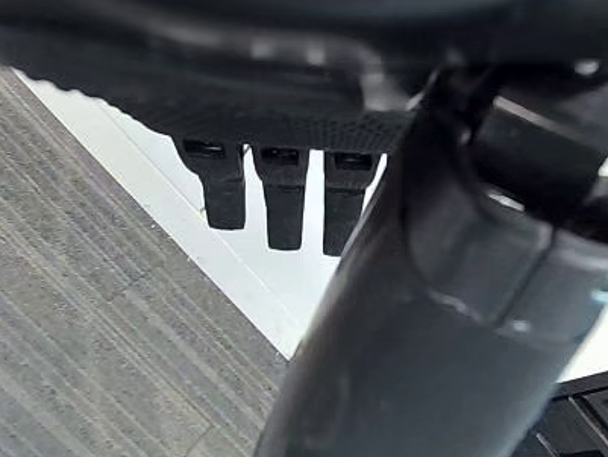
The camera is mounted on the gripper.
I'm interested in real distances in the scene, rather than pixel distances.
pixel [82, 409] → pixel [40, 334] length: 116 mm
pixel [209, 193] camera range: 145 mm
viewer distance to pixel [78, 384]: 652 mm
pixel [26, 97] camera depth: 831 mm
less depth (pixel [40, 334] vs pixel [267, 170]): pixel [267, 170]
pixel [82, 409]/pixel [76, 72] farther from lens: pixel [82, 409]
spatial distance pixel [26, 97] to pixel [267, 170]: 856 mm
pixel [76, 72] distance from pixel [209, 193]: 80 mm
